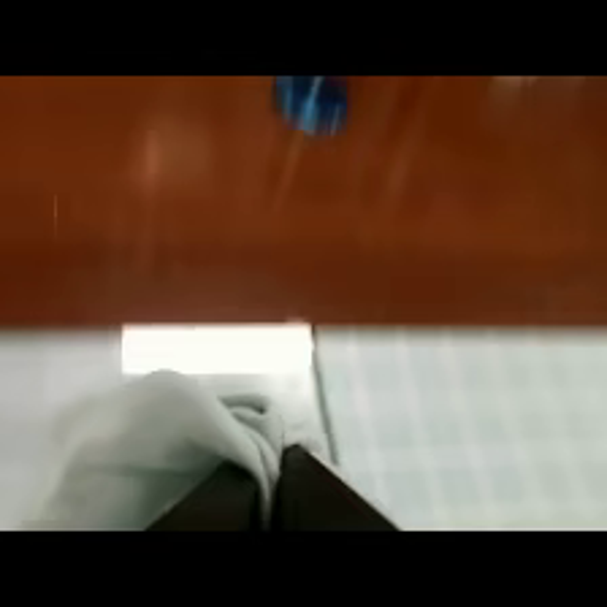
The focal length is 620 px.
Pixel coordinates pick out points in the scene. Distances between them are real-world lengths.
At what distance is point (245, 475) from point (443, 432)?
45.7 centimetres

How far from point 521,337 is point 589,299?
88 millimetres

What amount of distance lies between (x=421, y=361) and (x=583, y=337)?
0.721 feet

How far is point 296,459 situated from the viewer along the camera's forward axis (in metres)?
0.179

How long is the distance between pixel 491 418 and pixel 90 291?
400mm

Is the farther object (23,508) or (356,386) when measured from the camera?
(356,386)

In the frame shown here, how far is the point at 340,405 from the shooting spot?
0.565 metres

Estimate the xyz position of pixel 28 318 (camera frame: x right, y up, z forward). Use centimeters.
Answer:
(-19.9, 1.6, 52.6)

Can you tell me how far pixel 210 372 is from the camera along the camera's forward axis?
547mm

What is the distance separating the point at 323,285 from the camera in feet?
2.013

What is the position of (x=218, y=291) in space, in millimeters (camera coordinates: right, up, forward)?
(-43, 43, 586)

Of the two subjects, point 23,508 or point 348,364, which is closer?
point 23,508

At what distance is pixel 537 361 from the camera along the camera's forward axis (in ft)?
2.167

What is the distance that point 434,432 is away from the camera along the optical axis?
582 millimetres

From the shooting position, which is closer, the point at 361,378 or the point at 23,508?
the point at 23,508

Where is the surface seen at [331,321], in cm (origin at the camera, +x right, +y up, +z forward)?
(6.7, 1.6, 60.5)

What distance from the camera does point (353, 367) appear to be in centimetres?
59.4

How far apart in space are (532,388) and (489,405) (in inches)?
2.30

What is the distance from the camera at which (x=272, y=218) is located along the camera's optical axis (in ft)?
2.061

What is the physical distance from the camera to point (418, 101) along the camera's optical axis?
661 mm

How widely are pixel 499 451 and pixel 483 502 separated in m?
0.060
